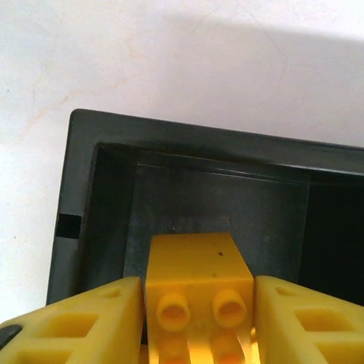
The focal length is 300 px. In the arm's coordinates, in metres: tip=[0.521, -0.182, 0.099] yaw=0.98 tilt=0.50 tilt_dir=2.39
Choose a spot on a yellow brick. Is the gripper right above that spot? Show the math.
Yellow brick: pixel (192, 261)
Going straight down, the gripper lands at: (197, 292)
Gap right in the picture ≈ -0.002 m
Gap up in the picture ≈ 0.010 m
Picture right, in the arm's axes = (cos(yaw), sin(yaw)) = (cos(0.98), sin(0.98)) = (0.557, 0.830)
Picture up, in the arm's axes = (-sin(yaw), cos(yaw)) = (-0.830, 0.557)
Move = gap right × picture right + gap up × picture up = -0.002 × (0.557, 0.830) + 0.010 × (-0.830, 0.557) = (-0.009, 0.004) m
Target = tip + move = (0.521, -0.182) + (-0.009, 0.004) = (0.512, -0.178) m
Distance to move = √((-0.009)² + 0.004²) = 0.010 m
Lined up (within 0.02 m)? 0.010 < 0.02, so yes
